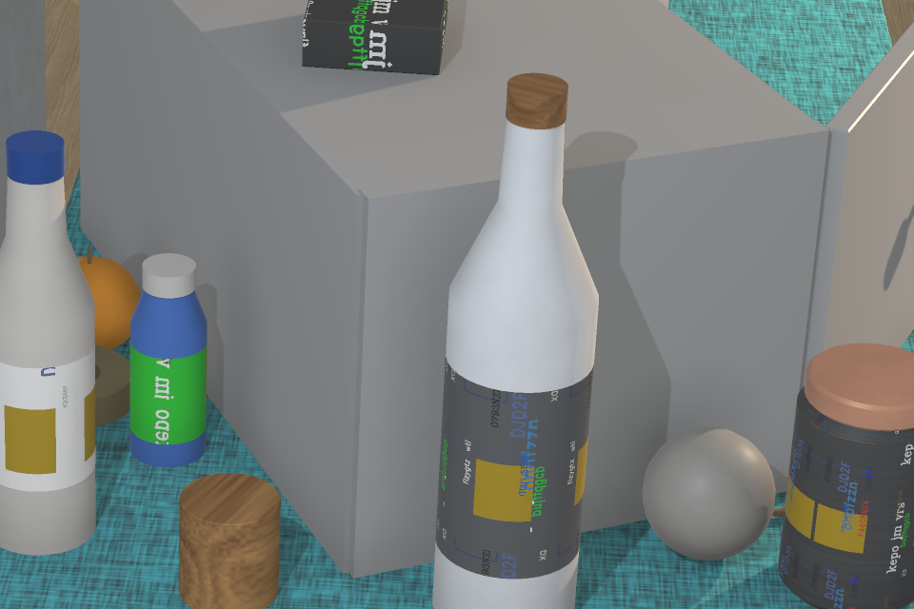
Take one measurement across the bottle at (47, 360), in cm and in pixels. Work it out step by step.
True span: about 23.6 cm
Edges: (47, 131), (47, 554)
Span in pixels = 554 - 131 = 423 px
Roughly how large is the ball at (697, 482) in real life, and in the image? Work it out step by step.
True span: about 7.2 cm
Edges: (661, 446), (755, 540)
Span in pixels = sqrt((755 - 661)^2 + (540 - 446)^2) = 133 px
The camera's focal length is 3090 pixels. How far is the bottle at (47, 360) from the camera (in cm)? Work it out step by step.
Distance = focal length * true span / span in pixels = 3090 * 23.6 / 423 = 172.4 cm
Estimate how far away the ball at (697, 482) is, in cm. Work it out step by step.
Distance = focal length * true span / span in pixels = 3090 * 7.2 / 133 = 167.3 cm
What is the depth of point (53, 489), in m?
1.652
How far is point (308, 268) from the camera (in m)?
1.644
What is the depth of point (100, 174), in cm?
196.6
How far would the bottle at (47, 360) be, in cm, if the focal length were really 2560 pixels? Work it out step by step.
Distance = focal length * true span / span in pixels = 2560 * 23.6 / 423 = 142.8 cm
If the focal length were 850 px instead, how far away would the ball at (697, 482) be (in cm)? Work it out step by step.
Distance = focal length * true span / span in pixels = 850 * 7.2 / 133 = 46.0 cm
